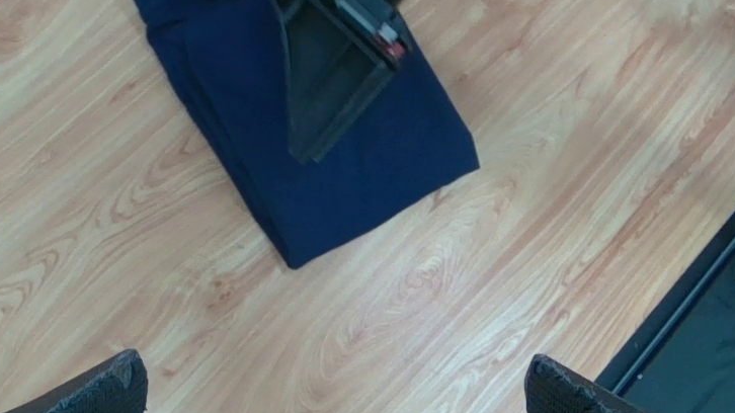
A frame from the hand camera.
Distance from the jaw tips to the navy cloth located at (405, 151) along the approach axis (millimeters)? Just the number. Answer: 357
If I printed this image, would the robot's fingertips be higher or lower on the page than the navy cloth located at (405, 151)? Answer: lower
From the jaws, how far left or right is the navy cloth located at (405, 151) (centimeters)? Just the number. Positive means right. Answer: +5.5
